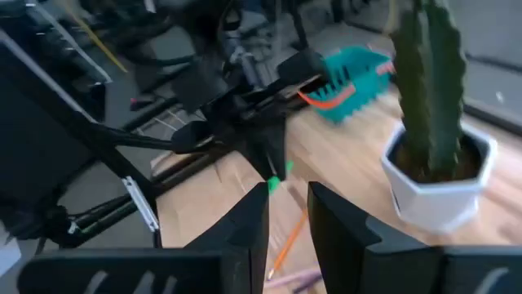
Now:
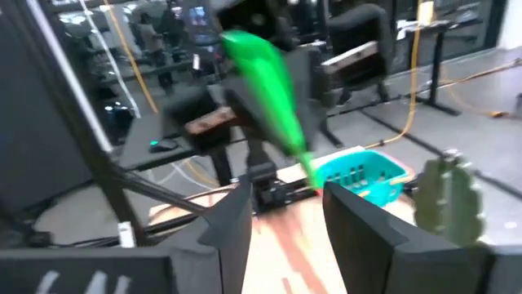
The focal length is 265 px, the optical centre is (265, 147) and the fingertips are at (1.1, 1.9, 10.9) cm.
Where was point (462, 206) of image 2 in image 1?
[443, 53]
